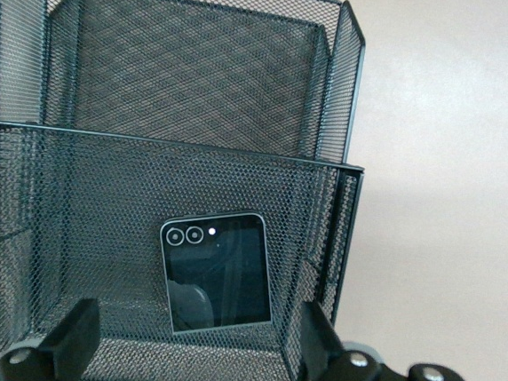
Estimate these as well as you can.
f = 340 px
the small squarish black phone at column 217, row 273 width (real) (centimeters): 7
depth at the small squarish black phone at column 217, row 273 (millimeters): 236
